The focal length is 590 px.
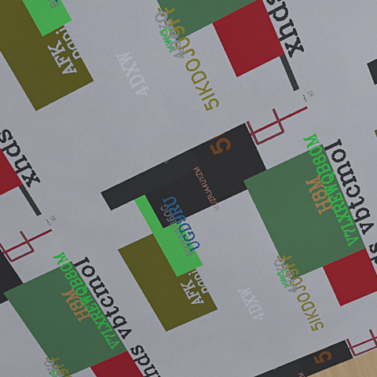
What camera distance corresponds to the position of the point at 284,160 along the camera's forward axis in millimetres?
202

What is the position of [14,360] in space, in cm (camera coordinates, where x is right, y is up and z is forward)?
(-6.7, -6.6, 22.3)

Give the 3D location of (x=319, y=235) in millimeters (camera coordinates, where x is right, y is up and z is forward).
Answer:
(46, -16, 214)

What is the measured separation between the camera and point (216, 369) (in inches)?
9.13

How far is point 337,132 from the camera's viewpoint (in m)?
0.200

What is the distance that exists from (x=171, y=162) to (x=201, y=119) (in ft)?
0.057

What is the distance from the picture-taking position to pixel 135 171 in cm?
19.9

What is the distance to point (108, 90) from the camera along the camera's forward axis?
18.8 cm

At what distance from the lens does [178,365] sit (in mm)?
230

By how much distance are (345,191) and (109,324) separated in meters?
0.098

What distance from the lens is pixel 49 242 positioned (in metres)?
0.206

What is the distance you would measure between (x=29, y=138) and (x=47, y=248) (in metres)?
0.041

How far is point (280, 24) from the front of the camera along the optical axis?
0.609ft

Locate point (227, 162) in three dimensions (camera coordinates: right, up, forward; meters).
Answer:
(0.013, 0.009, 0.201)

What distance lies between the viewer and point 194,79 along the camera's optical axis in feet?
0.622
